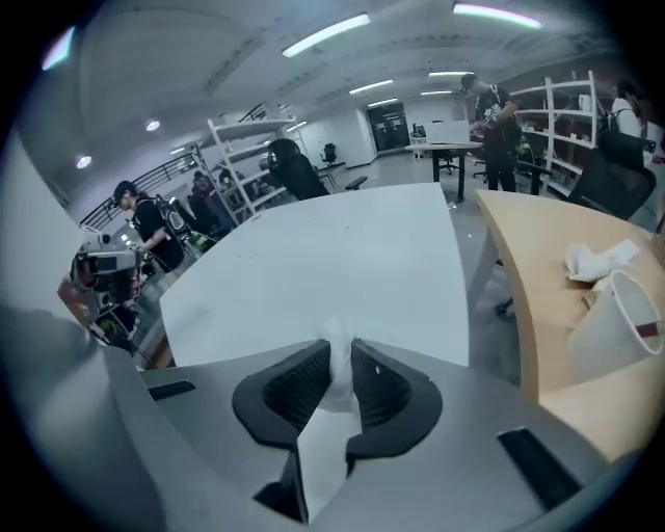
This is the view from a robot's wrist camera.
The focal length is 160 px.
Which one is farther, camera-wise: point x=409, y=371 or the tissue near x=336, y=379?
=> the tissue near x=336, y=379
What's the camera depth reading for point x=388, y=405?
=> 61 mm
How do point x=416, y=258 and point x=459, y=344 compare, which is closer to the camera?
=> point x=459, y=344
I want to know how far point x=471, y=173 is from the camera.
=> 2453 mm
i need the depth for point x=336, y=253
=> 250 mm
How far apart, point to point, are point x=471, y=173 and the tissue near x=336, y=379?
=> 4154 mm
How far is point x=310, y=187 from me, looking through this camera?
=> 1038 mm
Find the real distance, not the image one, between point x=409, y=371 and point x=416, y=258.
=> 153 mm
